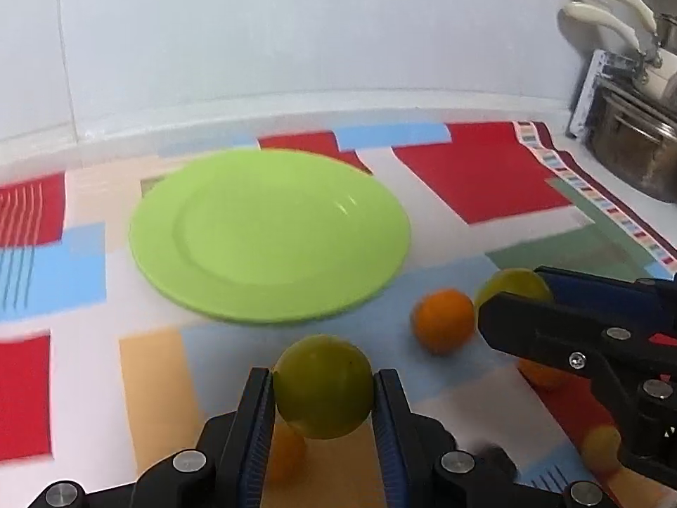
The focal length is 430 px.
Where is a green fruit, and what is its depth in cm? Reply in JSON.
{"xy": [323, 387], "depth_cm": 10.9}
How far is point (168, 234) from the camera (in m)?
0.317
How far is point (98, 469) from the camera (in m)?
0.189
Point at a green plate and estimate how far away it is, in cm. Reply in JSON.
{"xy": [268, 233], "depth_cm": 34.1}
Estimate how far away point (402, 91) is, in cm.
49.0
